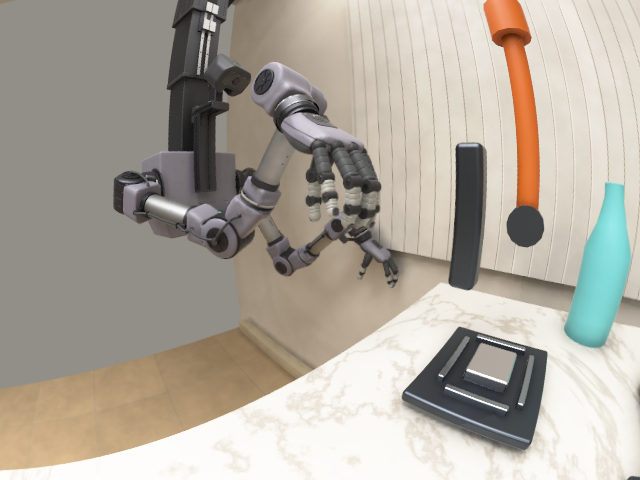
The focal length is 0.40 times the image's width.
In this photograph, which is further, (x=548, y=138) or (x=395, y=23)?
(x=395, y=23)

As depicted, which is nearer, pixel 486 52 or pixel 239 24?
pixel 486 52

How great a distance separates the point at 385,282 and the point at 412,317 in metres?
0.533

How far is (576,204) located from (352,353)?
621 millimetres

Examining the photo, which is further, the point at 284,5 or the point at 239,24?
the point at 239,24

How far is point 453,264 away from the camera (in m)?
0.280

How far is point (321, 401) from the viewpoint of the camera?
22.9 cm

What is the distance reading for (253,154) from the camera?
1.471 metres

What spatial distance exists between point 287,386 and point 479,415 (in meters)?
0.199

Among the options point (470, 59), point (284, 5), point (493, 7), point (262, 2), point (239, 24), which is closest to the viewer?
point (493, 7)

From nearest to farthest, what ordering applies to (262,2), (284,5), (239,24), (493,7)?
(493,7) < (284,5) < (262,2) < (239,24)

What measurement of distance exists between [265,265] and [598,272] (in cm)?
153.7

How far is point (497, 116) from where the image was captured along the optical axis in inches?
19.95

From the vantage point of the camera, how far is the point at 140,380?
1185mm

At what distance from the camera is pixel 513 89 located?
7.49 inches

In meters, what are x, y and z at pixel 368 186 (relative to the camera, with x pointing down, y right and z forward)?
(-0.056, 0.051, 0.264)

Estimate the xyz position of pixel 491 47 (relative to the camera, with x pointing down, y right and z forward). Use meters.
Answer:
(-0.523, 0.466, 0.452)

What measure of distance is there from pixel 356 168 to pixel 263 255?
53.28 inches

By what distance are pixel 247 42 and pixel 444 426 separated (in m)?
2.049

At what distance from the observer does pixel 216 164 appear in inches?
29.96

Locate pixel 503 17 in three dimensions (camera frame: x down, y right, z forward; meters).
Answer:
(-0.243, 0.201, 0.154)

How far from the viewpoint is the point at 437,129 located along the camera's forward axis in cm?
64.5

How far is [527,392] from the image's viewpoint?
167mm
